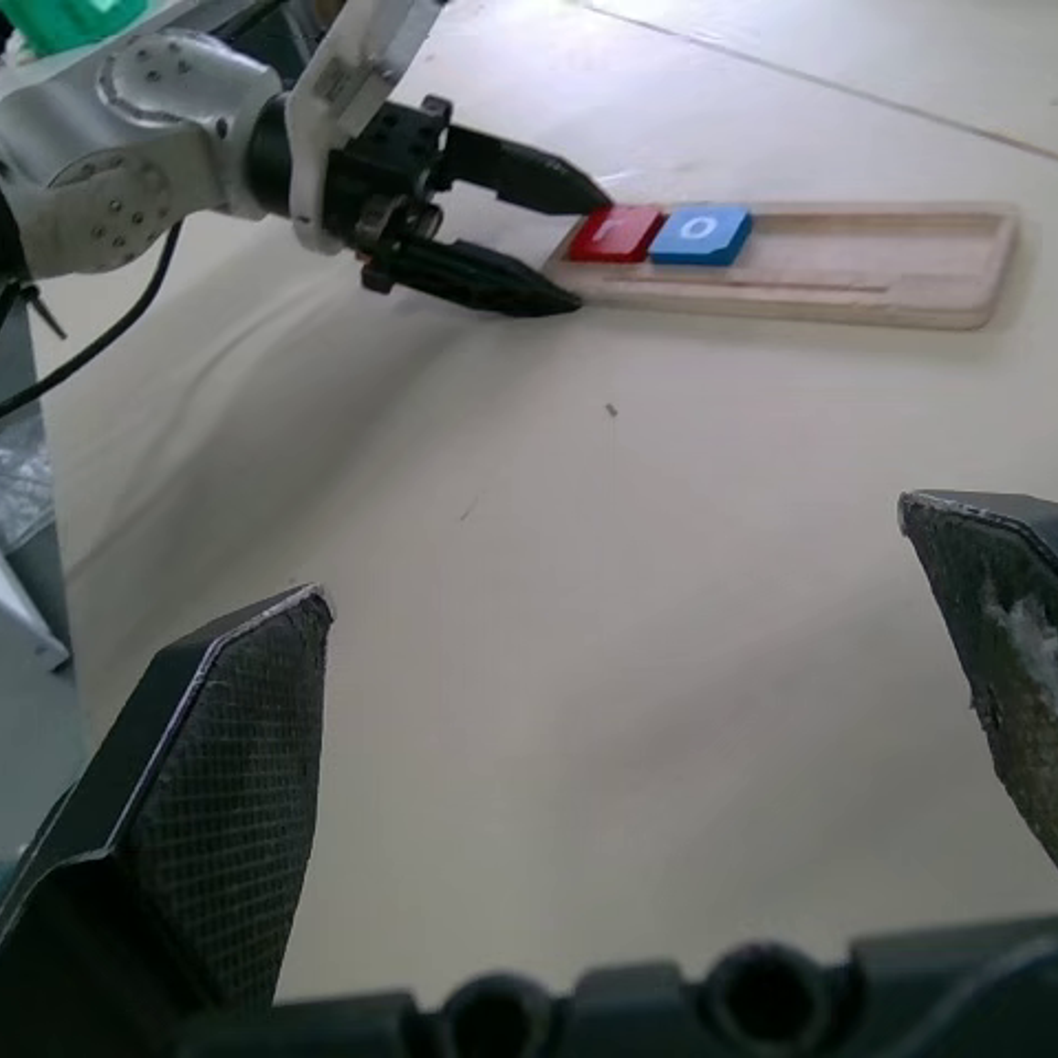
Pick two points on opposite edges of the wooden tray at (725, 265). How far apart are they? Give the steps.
Physical size: about 16.5 cm
Endpoints: (547, 265), (1006, 265)
Size in the image = 1006 - 547 = 459 px
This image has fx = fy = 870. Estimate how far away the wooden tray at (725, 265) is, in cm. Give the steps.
Depth = focal length * physical size / size in the image = 870 * 16.5 / 459 = 31.3 cm
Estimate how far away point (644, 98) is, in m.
0.42
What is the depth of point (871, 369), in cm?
26.5
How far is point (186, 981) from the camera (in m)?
0.06
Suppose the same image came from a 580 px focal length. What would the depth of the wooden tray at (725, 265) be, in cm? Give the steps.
Depth = focal length * physical size / size in the image = 580 * 16.5 / 459 = 20.8 cm
